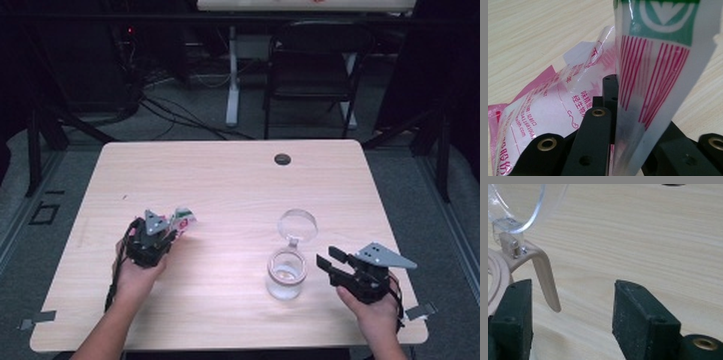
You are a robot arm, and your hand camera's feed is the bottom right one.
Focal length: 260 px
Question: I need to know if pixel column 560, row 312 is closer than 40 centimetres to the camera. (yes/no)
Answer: yes

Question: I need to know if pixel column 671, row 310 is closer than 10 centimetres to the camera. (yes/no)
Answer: no

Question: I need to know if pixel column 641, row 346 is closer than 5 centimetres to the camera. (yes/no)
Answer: no

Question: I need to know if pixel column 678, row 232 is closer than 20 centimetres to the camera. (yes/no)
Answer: no

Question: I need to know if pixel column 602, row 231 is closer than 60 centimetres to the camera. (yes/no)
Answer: yes

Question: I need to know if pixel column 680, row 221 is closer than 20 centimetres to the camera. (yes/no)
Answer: no

